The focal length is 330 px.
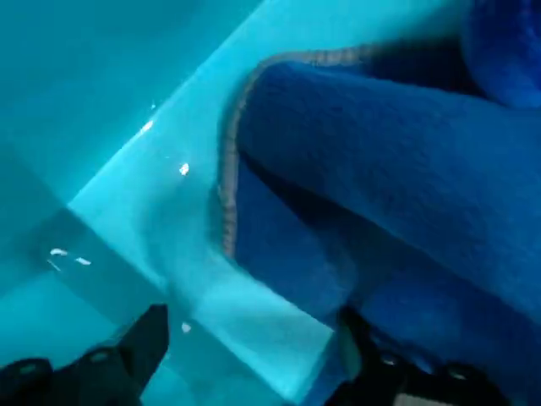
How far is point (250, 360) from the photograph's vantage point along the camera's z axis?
6.70 inches

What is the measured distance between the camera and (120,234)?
145mm

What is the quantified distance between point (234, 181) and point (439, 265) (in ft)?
0.254

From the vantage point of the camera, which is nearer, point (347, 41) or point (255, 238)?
point (347, 41)

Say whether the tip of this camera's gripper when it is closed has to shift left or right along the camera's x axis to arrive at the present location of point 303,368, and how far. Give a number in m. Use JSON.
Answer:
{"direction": "right", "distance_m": 0.025}

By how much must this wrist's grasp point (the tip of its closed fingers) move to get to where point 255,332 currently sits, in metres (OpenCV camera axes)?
(0.000, 0.011, 0.006)

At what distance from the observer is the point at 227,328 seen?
16.2cm

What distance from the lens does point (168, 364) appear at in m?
0.176

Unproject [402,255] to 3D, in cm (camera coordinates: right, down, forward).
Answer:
(4.7, 1.7, 11.7)

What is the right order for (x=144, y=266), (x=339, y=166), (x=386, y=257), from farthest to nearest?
1. (x=144, y=266)
2. (x=386, y=257)
3. (x=339, y=166)

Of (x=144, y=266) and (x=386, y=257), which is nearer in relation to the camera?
(x=386, y=257)

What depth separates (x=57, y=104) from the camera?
109 mm

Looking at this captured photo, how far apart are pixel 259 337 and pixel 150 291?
0.058 metres

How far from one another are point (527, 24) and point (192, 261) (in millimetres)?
136

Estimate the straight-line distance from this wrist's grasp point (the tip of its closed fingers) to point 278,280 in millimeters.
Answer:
31

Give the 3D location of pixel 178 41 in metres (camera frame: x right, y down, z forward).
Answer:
(-0.030, -0.054, 0.106)

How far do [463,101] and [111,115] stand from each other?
0.369 ft

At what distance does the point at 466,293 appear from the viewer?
0.348 feet

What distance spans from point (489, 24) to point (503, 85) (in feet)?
0.049

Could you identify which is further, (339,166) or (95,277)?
(95,277)

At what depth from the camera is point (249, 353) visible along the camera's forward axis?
0.551 ft

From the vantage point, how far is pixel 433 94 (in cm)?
8.4

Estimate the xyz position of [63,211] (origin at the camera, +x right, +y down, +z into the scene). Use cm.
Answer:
(-9.1, 0.2, 14.3)

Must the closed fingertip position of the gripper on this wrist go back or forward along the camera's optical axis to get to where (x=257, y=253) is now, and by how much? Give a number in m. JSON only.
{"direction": "back", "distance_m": 0.025}

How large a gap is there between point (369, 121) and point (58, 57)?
9.5 cm

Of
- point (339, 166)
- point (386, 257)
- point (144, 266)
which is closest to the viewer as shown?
point (339, 166)

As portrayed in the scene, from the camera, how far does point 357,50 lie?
4.14 inches
